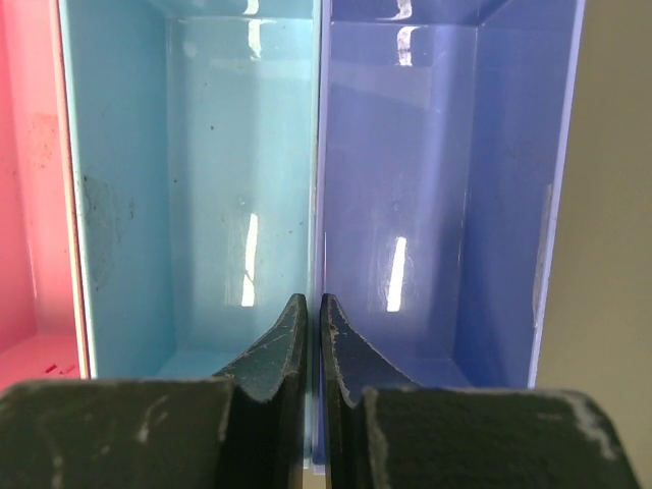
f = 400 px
How far off is point (x=622, y=174) from whoever took this picture?
Answer: ~18.7 cm
I want to know how far point (x=5, y=270) is from the camera.
Answer: ~18.1 cm
i need the depth for point (x=401, y=119)
Answer: ~18.0 cm
Need depth of point (x=51, y=214) from the camera.
Answer: ~18.7 cm
